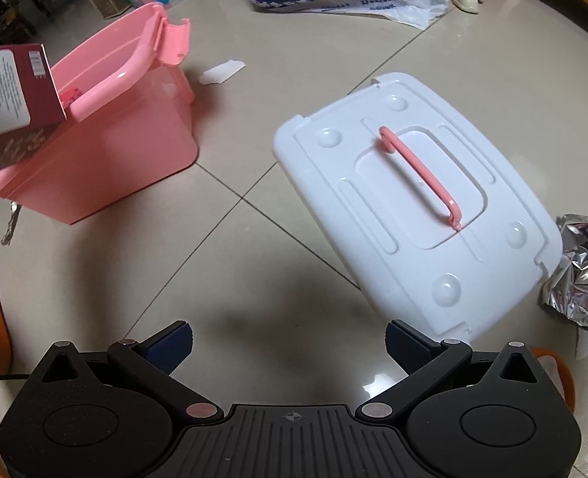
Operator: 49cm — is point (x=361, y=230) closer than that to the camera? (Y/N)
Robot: Y
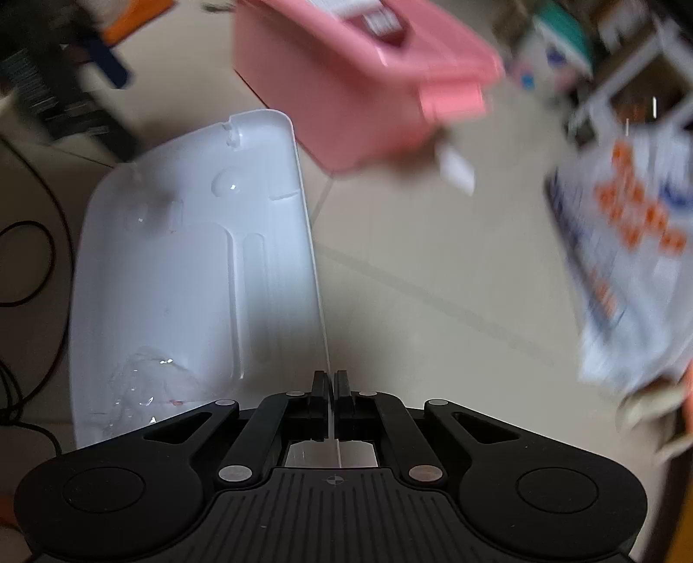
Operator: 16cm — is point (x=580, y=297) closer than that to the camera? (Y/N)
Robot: N
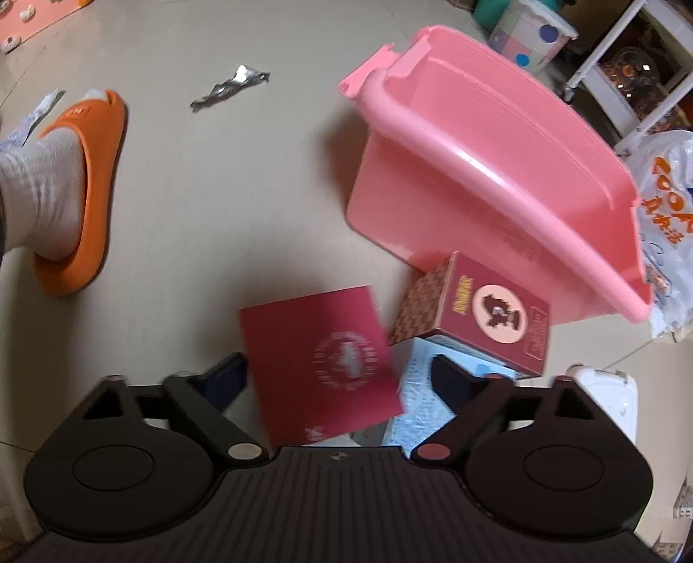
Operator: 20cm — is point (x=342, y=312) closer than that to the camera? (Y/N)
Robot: Y
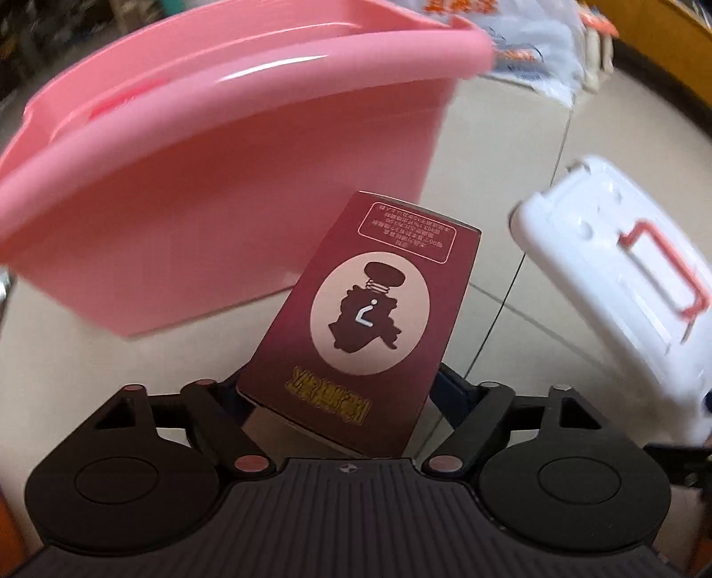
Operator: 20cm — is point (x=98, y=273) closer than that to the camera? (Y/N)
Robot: Y
